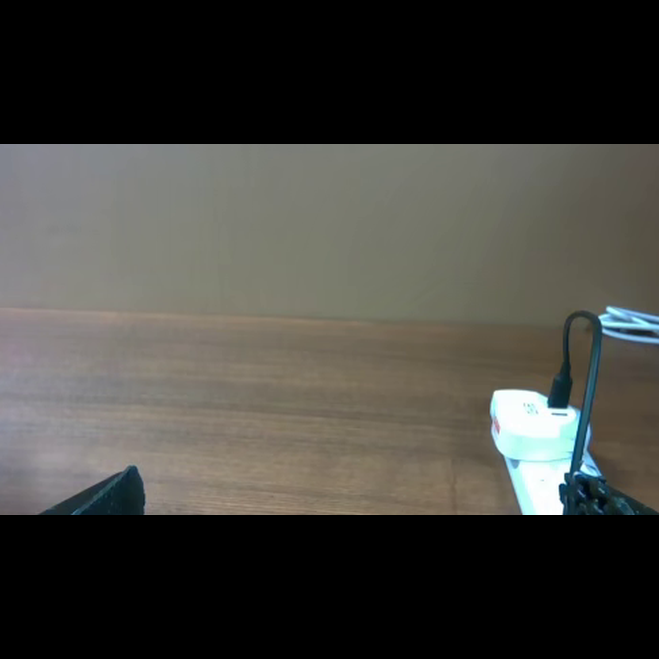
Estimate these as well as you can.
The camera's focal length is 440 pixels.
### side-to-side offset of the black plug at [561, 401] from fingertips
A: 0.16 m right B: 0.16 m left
A

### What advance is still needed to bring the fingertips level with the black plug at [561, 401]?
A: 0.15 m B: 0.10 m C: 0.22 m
C

